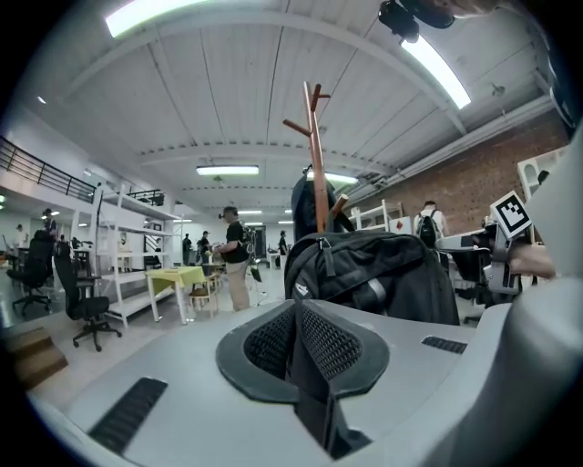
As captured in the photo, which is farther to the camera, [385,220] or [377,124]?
[385,220]

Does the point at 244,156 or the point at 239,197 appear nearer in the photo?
the point at 244,156

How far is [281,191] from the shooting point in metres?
4.327

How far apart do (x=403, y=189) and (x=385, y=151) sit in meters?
1.154

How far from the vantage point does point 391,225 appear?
2670 mm

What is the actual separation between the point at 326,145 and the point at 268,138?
1092 millimetres

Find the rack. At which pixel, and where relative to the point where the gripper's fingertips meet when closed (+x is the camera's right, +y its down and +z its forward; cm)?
(319, 154), offset (6.4, -27.4, 24.4)

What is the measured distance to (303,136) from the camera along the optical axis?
2100 millimetres

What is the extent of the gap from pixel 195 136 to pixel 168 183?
217.6 cm

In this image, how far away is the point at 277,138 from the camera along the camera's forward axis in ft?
6.956

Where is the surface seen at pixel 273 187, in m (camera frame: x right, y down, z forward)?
(-0.608, -1.392, 4.060)

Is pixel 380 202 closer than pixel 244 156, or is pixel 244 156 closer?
pixel 244 156

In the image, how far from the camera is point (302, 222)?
36.9 cm

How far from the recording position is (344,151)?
2510mm

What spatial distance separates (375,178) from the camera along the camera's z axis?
3.175m

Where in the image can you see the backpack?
(364,273)

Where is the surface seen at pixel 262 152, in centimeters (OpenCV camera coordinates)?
(-56.5, -147.0, 228.5)

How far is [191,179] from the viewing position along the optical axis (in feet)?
9.869

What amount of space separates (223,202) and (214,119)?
3607 millimetres
